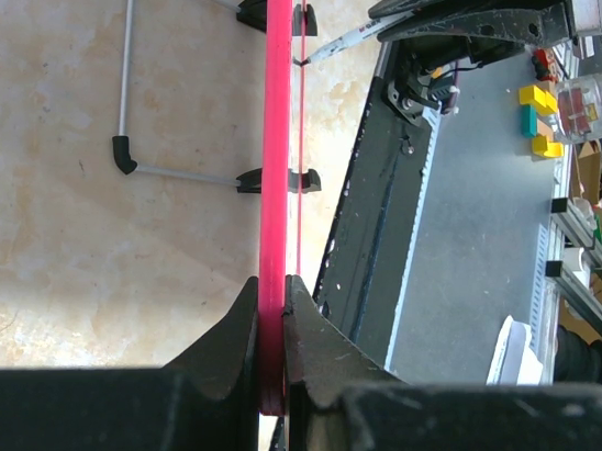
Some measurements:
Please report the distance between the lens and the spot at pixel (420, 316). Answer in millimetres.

~551mm.

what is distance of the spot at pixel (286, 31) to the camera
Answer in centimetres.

~12.7cm.

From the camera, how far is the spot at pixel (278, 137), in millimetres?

~121mm.

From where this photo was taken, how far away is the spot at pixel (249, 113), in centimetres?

~40.0cm.

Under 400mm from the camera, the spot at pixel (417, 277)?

No.

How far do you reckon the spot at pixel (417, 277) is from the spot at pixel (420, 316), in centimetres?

~4.5cm.

